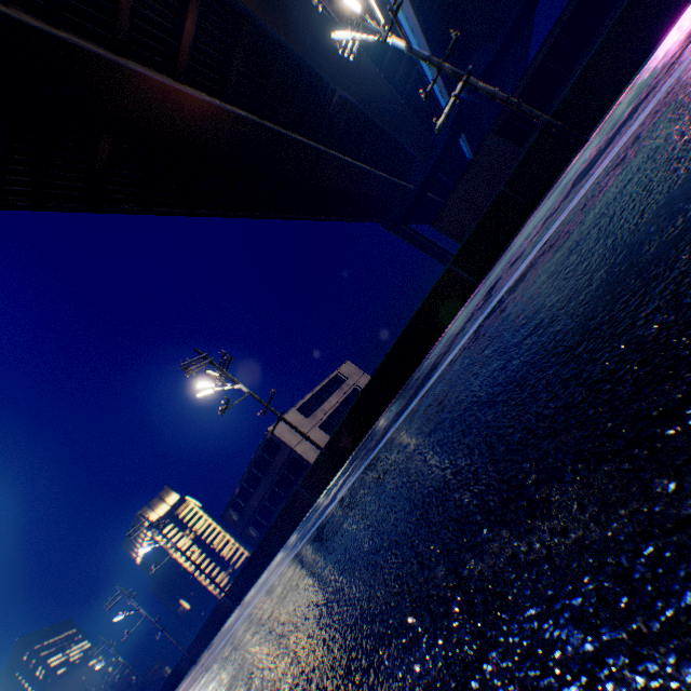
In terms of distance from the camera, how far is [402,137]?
31578 mm

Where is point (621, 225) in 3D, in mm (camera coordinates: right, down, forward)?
(1636, -714, 2049)

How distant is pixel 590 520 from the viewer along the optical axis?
808 millimetres

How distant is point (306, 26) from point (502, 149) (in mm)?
11810

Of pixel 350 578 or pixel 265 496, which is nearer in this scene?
pixel 350 578

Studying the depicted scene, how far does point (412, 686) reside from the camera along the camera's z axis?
3.28 feet

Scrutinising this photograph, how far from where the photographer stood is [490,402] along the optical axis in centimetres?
210

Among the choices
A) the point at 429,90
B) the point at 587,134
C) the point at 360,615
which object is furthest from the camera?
the point at 429,90

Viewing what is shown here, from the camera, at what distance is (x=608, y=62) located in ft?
30.6

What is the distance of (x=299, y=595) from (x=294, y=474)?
106ft

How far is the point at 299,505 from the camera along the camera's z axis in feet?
63.6

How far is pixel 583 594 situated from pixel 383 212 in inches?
1886

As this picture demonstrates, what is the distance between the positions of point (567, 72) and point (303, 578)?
80.1 feet

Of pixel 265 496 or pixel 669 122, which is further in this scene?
pixel 265 496

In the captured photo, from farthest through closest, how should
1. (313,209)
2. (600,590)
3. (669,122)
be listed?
(313,209)
(669,122)
(600,590)

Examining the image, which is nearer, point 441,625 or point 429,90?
point 441,625

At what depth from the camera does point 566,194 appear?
5.85 meters

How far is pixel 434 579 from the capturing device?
130 cm

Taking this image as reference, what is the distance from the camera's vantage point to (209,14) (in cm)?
1307

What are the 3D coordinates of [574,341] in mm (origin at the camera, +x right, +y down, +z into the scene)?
(1032, -17, 1555)

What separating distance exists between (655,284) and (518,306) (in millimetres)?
2105

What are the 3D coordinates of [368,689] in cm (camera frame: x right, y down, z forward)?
(8, 121, 121)

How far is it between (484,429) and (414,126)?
37.4 meters
